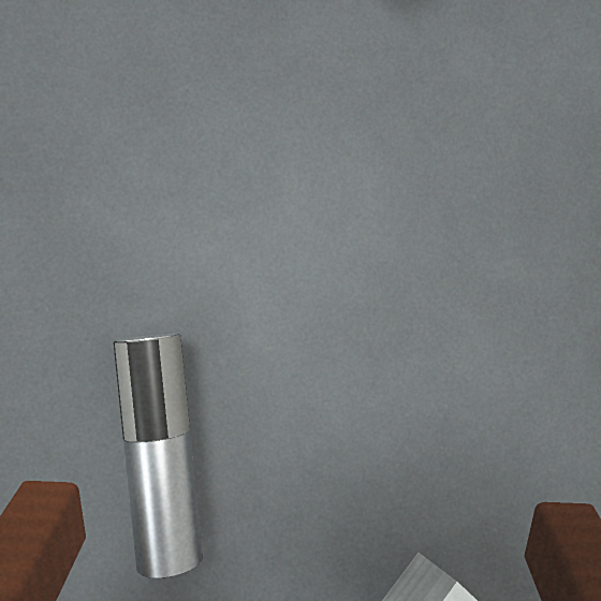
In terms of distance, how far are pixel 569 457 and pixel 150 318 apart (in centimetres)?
12.5

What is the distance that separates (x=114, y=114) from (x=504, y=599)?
162 mm

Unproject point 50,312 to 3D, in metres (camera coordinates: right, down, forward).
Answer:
(-0.055, 0.003, 0.134)

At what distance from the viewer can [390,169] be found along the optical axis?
0.160 m

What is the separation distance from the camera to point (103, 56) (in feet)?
0.452

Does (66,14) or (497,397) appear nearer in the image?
(66,14)

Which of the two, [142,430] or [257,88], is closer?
[142,430]

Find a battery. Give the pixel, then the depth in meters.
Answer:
[158, 454], 0.126 meters

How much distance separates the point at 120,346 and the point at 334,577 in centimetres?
8.0

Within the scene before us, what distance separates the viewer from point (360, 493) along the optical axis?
15.6cm

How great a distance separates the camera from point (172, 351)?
12.9 centimetres

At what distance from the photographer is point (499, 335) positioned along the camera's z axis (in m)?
0.170

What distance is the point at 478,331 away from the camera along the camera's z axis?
0.550 ft

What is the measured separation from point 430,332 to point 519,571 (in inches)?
2.86

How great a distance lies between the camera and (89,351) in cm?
13.6

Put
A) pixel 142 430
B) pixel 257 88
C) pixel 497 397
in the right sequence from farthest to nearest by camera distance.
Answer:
pixel 497 397
pixel 257 88
pixel 142 430

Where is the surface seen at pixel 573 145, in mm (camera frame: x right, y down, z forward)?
(80, -45, 179)

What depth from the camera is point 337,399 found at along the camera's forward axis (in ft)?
0.507
